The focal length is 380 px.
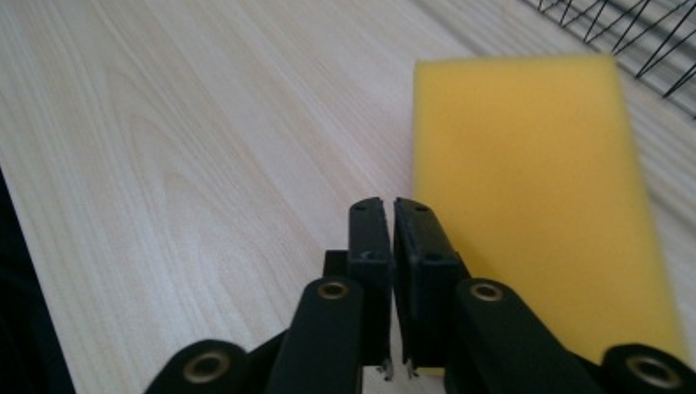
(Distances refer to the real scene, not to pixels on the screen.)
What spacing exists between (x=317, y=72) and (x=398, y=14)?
0.167 ft

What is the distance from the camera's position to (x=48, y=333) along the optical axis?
8.89 inches

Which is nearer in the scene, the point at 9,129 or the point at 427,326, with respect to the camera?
the point at 427,326

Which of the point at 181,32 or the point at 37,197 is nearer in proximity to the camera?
the point at 37,197

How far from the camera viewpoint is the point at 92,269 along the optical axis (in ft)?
0.536

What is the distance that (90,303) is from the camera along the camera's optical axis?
0.158 meters

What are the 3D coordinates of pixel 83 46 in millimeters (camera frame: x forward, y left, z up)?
(220, 153, 87)

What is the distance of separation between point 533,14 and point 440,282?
0.163 meters

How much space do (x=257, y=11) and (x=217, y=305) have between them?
6.10 inches

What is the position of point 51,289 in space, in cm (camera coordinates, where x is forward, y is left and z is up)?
(16.3, 12.7, -4.0)

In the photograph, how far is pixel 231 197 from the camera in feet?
0.546

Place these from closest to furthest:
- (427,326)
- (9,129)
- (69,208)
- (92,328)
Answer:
(427,326) → (92,328) → (69,208) → (9,129)

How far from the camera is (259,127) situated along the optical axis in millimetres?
178

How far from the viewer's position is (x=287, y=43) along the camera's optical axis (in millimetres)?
196

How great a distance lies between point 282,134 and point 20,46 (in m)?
0.185

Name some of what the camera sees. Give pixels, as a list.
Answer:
- yellow sponge [531,201]

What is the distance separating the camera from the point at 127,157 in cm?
18.4

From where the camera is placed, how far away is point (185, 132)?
18.4 cm
